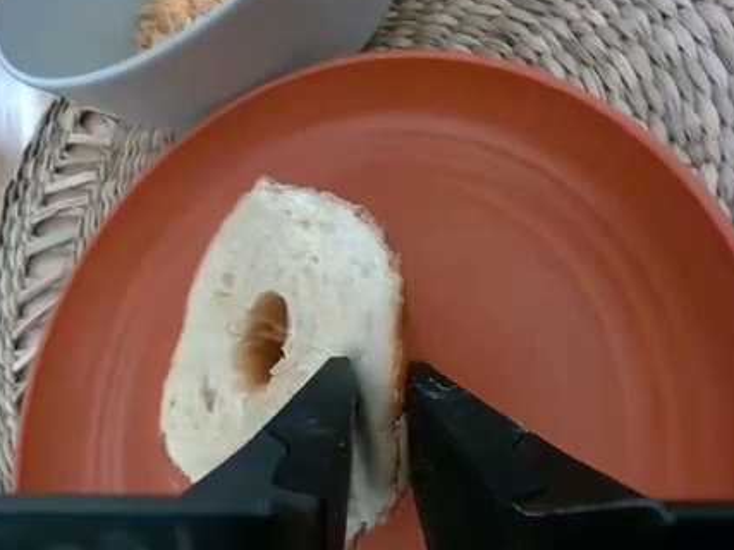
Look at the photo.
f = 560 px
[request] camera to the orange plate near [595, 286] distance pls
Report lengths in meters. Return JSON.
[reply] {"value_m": 0.135}
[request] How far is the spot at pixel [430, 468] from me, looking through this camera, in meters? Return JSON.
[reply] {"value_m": 0.085}
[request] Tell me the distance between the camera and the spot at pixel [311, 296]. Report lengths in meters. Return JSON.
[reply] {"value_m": 0.127}
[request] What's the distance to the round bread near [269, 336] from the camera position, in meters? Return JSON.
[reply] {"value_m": 0.142}
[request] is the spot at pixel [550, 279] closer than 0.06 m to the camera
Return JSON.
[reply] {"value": false}
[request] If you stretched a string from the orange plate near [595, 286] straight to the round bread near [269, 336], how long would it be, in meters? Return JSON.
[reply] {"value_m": 0.080}
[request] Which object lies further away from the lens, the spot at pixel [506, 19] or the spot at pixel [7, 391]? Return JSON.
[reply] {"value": "spot at pixel [7, 391]"}
